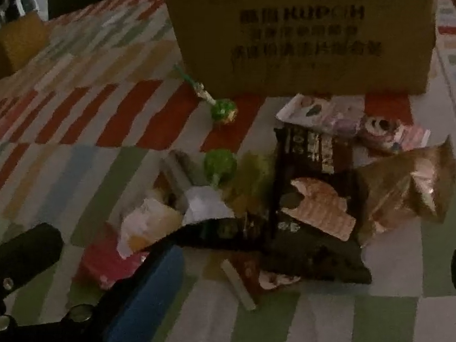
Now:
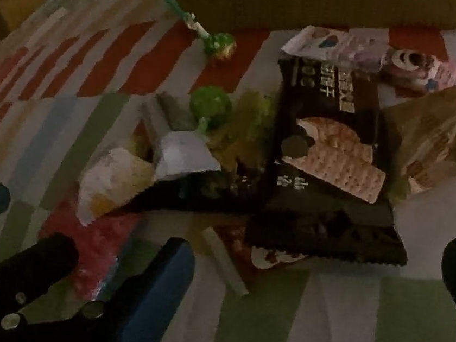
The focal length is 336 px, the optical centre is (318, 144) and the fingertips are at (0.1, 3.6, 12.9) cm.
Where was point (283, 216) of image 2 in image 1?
[281, 251]
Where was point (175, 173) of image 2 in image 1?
[200, 220]
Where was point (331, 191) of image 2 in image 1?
[316, 232]
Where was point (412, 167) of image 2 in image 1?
[376, 214]
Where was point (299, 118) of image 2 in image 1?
[292, 179]
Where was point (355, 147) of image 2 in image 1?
[333, 200]
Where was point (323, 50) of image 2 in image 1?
[309, 118]
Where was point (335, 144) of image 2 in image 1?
[318, 198]
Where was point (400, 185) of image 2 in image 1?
[368, 227]
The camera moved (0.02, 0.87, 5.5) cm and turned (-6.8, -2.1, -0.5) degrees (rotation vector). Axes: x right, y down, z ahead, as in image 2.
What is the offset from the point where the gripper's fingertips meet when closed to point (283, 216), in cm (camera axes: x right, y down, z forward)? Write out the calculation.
Same point in image 1: (281, 251)
Lens distortion: too large to triangulate
Depth ~ 12.1 cm
Right of the camera = (x - centre x) * depth / focal length = (283 - 318) * 12.1 / 336 = -1.3 cm
Down from the camera = (y - centre y) * depth / focal length = (216 - 144) * 12.1 / 336 = 2.6 cm
Offset = (right, down, depth) - fingertips = (-1.3, 2.6, 12.1) - (0.1, 3.6, 12.9) = (-1.4, -1.0, -0.8) cm
Between the fingers? maybe
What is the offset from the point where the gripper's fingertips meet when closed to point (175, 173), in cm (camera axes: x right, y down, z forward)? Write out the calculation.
Same point in image 1: (200, 220)
Lens distortion: significant, but it mostly cancels in the depth
With the camera's turn undone = (200, 220) rotated by (6.8, 2.1, 0.5) degrees = (215, 177)
Shift in x = 215 - 175 = 40 px
Pixels from centre = 215 - 318 = -103 px
Depth = (focal length * move right - pixels from centre * move ahead) / shift = (336 * 0.02 - (-103) * 5.5) / 40 = (6.72 - (-566.5)) / 40 = 573.22 / 40 = 14.3 cm
Right of the camera ~ -6.5 cm
Down from the camera ~ 1.3 cm
Offset = (right, down, depth) - fingertips = (-6.5, 1.3, 14.3) - (0.1, 3.6, 12.9) = (-6.6, -2.3, 1.4) cm
Between the fingers? no
